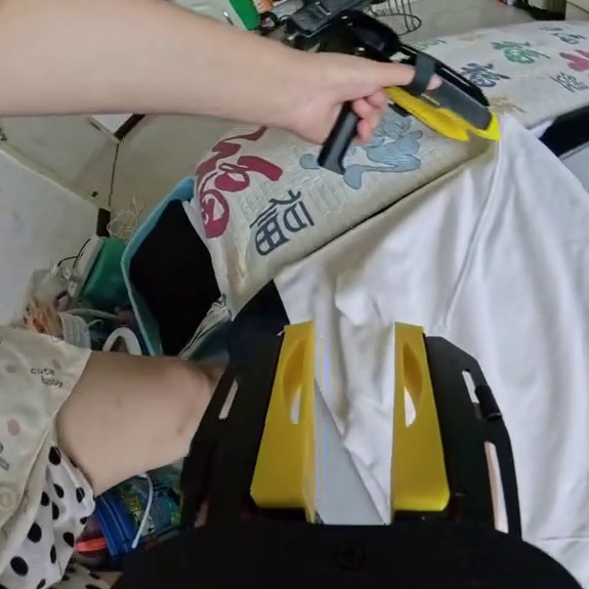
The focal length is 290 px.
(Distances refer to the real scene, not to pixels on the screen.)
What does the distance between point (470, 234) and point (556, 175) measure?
0.152 metres

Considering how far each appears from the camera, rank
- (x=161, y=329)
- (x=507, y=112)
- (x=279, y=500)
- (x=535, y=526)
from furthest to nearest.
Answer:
(x=161, y=329), (x=507, y=112), (x=535, y=526), (x=279, y=500)

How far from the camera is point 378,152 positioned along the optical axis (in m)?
0.385

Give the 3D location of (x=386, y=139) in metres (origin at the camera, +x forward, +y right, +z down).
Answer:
(0.386, 0.124, -0.232)

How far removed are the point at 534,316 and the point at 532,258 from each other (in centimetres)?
6.3

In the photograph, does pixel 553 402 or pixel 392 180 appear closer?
pixel 553 402

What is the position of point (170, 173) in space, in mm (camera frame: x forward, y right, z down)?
(1697, -784, -752)

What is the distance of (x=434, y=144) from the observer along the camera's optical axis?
0.350m

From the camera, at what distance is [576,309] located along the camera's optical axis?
0.201 meters

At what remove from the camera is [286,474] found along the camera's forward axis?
0.203 feet

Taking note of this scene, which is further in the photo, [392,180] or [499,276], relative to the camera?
[392,180]

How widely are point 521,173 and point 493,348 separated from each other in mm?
219

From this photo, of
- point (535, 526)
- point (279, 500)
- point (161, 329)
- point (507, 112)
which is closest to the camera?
point (279, 500)

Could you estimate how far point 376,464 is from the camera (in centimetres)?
26.1

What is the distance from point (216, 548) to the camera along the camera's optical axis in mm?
42

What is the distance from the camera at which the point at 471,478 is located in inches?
1.99

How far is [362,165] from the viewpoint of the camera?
387mm

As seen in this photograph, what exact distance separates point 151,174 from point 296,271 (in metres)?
1.961

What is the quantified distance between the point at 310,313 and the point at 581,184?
0.377 meters

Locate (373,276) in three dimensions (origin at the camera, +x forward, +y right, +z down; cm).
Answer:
(30.0, 8.2, -2.1)

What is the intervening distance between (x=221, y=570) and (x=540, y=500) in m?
0.326

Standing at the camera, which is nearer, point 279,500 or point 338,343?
point 279,500

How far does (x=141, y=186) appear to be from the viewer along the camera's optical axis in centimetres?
183.4
